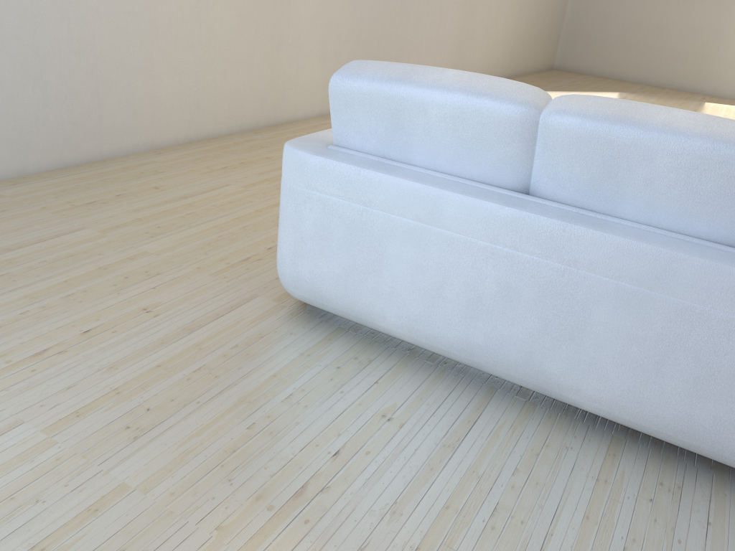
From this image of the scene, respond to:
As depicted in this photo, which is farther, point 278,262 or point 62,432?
point 278,262

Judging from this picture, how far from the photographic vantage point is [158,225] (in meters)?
2.74

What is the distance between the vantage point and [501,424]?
175 cm

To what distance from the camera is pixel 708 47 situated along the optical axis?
10.1 metres

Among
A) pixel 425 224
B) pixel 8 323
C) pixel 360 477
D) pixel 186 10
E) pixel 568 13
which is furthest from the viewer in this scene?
pixel 568 13

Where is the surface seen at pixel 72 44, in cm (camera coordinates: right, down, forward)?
(-145, -114, 314)

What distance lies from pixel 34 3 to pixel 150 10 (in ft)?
2.25

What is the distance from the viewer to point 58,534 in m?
1.26

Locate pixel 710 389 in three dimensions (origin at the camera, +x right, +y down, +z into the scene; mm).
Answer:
(829, 275, 1540)

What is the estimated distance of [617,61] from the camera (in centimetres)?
1079

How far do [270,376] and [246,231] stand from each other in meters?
1.11

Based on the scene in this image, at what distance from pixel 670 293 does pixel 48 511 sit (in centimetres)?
146

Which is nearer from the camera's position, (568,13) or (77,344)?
(77,344)

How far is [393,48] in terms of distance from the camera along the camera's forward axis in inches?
236

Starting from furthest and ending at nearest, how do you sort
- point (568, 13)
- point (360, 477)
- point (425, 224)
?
point (568, 13) → point (425, 224) → point (360, 477)

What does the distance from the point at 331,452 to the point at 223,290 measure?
910mm

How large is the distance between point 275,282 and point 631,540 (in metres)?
1.45

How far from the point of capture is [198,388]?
1.74 meters

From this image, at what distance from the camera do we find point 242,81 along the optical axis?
430cm

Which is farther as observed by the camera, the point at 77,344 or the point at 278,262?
the point at 278,262

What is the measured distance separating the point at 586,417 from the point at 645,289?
0.47 metres

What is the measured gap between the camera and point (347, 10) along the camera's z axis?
513 centimetres

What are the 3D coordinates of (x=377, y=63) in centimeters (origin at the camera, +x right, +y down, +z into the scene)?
(3, -63, 188)
